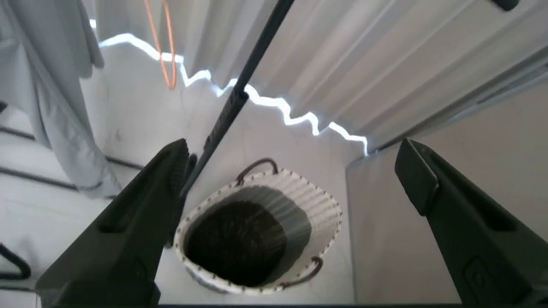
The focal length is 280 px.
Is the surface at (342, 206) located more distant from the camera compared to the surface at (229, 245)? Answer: Yes.
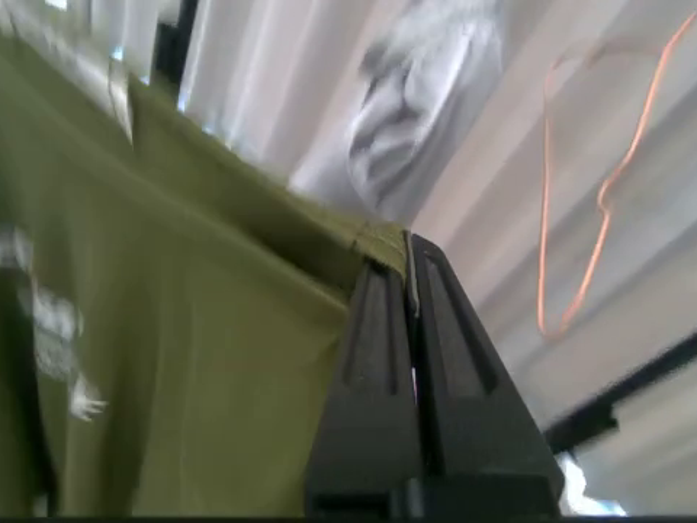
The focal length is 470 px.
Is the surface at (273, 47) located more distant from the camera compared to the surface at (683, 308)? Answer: Yes.
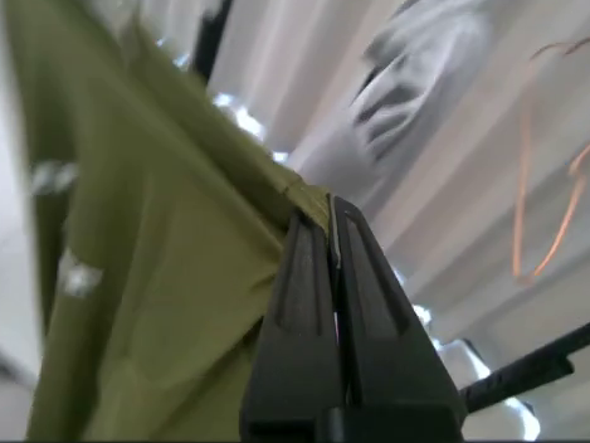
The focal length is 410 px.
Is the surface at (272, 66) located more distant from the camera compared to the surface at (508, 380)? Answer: Yes.
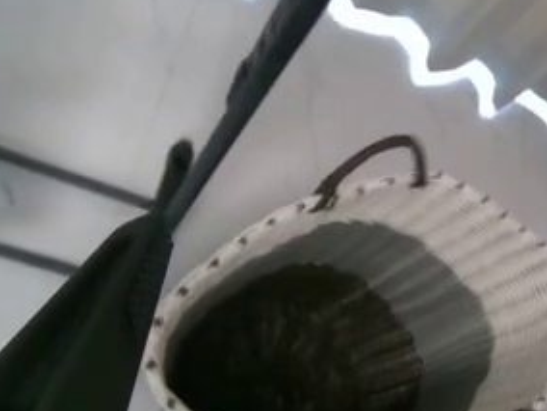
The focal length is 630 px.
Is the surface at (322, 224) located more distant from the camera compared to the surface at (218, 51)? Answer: No.
